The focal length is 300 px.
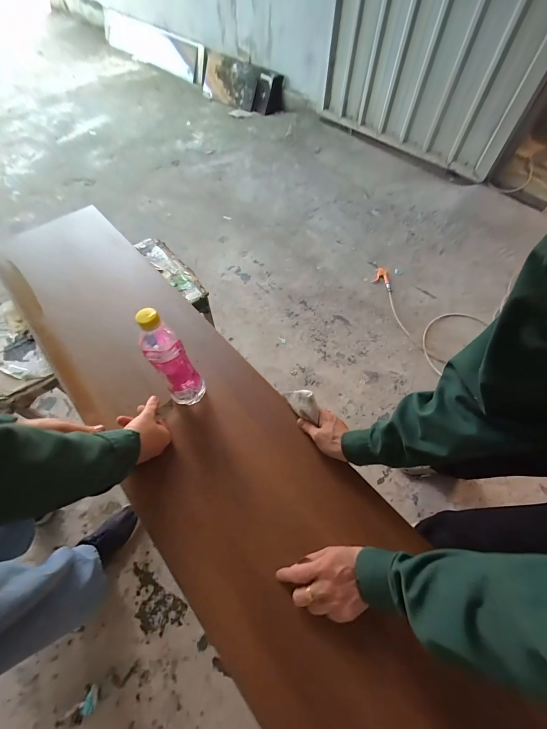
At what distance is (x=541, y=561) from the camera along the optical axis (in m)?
0.256

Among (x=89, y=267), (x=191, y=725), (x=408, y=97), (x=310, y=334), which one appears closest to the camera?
(x=89, y=267)

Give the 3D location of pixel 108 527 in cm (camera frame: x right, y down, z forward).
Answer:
(-53.5, 52.9, 96.7)

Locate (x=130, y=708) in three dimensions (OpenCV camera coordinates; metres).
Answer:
(-0.393, 0.943, 0.819)

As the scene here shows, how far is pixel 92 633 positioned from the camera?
2.940 ft

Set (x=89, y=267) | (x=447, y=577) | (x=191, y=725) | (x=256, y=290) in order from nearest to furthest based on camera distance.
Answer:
(x=447, y=577), (x=89, y=267), (x=191, y=725), (x=256, y=290)

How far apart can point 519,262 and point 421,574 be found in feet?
6.342

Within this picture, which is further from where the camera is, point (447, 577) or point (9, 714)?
point (9, 714)

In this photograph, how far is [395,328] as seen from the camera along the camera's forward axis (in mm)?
1504

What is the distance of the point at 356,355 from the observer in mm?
1405

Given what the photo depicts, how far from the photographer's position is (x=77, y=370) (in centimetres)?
60.7

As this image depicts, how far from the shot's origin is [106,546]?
3.139 ft

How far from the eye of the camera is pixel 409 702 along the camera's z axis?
1.253 ft

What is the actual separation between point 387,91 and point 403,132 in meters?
0.272

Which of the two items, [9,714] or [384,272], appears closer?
[9,714]

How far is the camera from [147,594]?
948 millimetres

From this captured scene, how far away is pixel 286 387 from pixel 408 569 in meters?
0.998

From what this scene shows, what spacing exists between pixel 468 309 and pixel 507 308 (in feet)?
4.930

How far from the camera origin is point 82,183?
2246 millimetres

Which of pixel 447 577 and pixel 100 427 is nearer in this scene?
pixel 447 577

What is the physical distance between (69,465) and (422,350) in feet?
4.760

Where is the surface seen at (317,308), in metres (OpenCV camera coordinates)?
(0.231, -0.289, 1.554)

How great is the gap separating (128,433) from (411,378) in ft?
4.073
